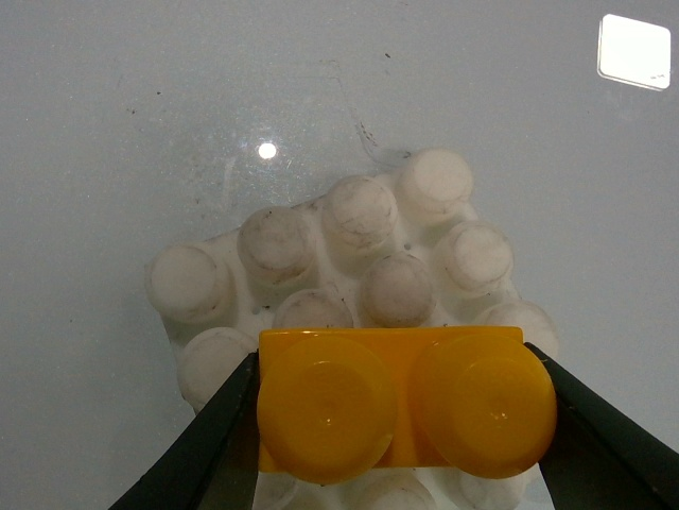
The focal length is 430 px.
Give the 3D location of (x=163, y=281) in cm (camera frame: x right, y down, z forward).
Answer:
(-5.0, 0.6, 12.1)

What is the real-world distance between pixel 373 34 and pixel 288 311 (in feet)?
0.478

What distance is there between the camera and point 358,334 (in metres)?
0.093

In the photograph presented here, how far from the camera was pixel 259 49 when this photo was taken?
0.191m

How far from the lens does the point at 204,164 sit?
17.5 cm

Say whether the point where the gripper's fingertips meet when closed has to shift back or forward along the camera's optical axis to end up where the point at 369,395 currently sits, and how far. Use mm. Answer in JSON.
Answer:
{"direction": "back", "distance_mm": 24}

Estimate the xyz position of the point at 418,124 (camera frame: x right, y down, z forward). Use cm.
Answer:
(3.5, -6.0, 18.8)

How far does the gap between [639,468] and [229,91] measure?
0.609 ft

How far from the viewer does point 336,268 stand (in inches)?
5.38

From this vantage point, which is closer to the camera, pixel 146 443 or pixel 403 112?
pixel 146 443

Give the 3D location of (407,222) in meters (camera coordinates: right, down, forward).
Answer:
(0.023, -0.013, 0.145)

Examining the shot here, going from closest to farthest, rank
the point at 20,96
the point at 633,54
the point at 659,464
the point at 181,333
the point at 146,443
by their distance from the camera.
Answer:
the point at 659,464
the point at 181,333
the point at 146,443
the point at 20,96
the point at 633,54

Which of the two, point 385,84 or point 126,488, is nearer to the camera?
point 126,488

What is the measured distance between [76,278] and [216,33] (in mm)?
123

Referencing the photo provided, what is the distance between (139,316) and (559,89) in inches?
8.28

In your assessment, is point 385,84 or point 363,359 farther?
point 385,84

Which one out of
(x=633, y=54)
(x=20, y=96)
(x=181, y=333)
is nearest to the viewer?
(x=181, y=333)

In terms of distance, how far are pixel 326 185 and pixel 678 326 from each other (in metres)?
0.157

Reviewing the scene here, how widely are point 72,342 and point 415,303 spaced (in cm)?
12.6

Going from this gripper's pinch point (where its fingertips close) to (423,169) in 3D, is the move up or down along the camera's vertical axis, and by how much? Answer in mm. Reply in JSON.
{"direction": "up", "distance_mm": 52}

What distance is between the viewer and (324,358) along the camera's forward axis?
0.262 feet

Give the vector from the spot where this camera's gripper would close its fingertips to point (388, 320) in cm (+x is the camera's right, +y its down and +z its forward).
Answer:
(0.6, -0.4, 2.5)

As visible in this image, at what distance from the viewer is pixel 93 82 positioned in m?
0.181

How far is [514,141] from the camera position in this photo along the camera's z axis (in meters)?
0.189

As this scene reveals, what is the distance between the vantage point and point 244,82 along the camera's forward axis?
0.611ft

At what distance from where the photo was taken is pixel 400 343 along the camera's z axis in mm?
92

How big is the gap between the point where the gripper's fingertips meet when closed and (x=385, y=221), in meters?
0.046
